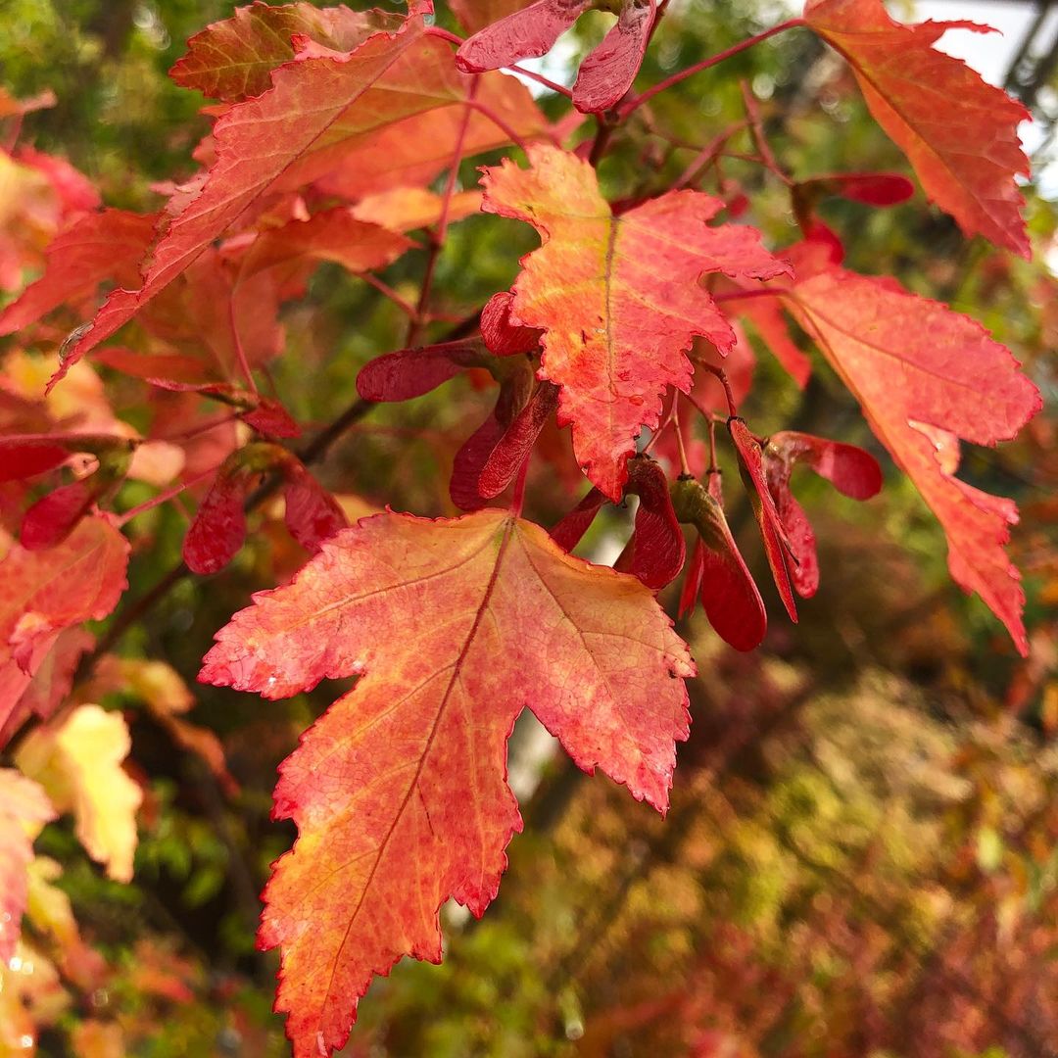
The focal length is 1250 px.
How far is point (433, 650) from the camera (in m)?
0.145
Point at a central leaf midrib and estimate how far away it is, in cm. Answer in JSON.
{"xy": [426, 750], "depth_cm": 14.3}
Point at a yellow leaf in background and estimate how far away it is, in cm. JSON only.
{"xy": [89, 783], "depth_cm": 26.1}
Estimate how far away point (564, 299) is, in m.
0.137
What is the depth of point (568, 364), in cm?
13.2
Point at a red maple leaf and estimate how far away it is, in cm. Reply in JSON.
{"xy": [929, 410], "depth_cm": 16.7}
